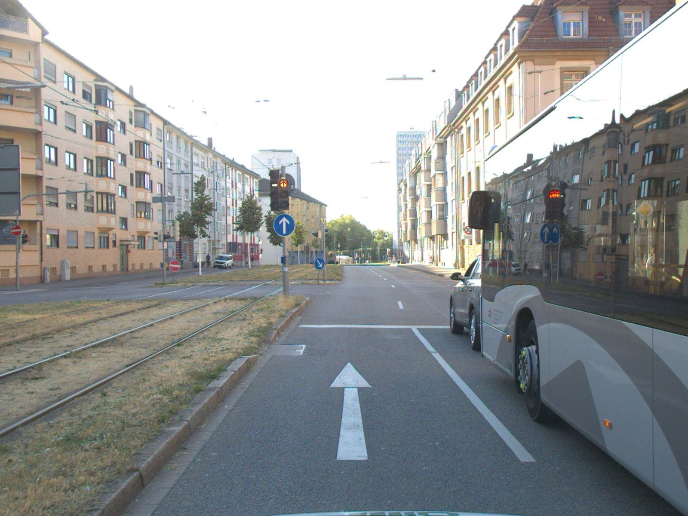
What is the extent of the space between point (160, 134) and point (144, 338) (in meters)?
65.4

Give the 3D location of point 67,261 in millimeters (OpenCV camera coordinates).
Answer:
(-19880, 257, 50701)

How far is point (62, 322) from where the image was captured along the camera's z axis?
54.9 ft

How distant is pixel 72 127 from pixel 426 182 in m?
36.8

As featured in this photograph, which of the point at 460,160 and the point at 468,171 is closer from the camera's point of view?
the point at 468,171

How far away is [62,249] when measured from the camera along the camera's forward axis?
50.3 m

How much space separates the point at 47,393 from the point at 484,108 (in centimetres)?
4224

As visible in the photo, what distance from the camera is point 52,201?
48988 mm

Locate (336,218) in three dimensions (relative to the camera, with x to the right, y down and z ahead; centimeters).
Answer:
(-43, -213, 3905)

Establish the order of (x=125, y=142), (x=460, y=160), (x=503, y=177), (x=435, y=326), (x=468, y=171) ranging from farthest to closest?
1. (x=125, y=142)
2. (x=460, y=160)
3. (x=468, y=171)
4. (x=435, y=326)
5. (x=503, y=177)

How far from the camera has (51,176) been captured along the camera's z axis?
48.8 metres

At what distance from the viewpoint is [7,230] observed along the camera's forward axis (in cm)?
4410

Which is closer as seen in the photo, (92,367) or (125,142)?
(92,367)

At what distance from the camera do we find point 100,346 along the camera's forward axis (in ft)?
39.7

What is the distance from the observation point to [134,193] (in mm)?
66478

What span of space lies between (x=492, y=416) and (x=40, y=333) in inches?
423

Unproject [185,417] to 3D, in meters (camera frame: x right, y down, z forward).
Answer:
(-1.44, 1.38, 6.35)

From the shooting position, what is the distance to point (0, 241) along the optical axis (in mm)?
43555

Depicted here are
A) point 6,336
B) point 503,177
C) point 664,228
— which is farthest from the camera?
point 6,336

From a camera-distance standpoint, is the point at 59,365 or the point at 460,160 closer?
the point at 59,365

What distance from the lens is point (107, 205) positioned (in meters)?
57.8

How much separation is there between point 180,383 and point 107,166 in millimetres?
53467

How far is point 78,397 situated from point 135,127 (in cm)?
6313
